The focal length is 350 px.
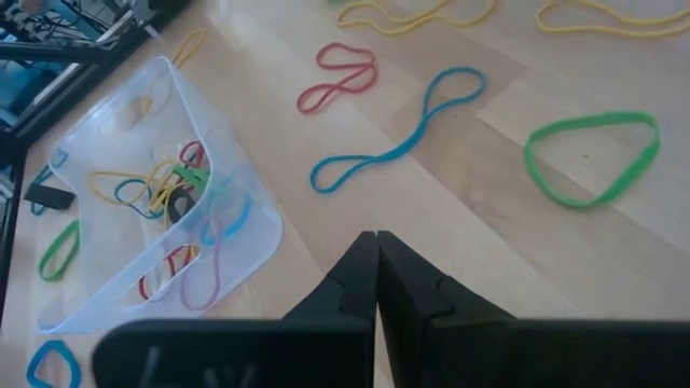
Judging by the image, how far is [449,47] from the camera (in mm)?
265

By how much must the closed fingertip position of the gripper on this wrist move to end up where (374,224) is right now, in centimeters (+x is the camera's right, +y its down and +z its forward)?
(0.8, 0.1, 11.4)

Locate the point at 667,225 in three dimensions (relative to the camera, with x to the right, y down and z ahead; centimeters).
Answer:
(14.5, 1.4, 15.6)

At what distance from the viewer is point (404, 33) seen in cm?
29.4

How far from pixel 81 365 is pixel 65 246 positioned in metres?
0.159

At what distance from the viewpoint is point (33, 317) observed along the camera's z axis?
34.6cm

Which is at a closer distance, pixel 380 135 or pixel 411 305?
pixel 411 305

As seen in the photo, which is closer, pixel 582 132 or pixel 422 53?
pixel 582 132

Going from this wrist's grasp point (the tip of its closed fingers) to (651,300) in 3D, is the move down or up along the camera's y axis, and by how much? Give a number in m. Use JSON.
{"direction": "down", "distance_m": 0.026}

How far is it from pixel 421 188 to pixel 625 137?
0.357 ft

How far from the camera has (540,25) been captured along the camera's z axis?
0.772ft

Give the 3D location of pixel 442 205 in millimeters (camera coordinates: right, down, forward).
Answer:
(58, 7, 208)

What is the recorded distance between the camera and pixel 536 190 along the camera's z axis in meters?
0.188

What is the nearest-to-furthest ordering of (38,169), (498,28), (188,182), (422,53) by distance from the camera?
1. (498,28)
2. (422,53)
3. (188,182)
4. (38,169)

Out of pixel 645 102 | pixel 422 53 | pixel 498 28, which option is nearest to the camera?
pixel 645 102

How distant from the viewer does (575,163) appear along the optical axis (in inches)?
7.31

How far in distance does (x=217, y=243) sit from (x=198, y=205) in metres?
0.104

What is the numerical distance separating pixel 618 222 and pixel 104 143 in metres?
0.540

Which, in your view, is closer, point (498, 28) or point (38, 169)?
point (498, 28)

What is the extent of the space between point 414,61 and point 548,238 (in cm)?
16.7

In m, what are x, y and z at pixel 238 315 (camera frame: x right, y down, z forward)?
(-0.072, 0.082, 0.237)

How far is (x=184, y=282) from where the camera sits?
27.0 centimetres

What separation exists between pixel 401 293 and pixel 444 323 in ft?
0.065

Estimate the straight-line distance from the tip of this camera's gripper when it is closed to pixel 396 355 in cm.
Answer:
3.3

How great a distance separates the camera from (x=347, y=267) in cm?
7.8

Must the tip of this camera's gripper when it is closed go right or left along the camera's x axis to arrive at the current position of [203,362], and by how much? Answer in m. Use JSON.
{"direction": "left", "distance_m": 0.025}

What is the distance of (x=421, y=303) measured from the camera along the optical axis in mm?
65
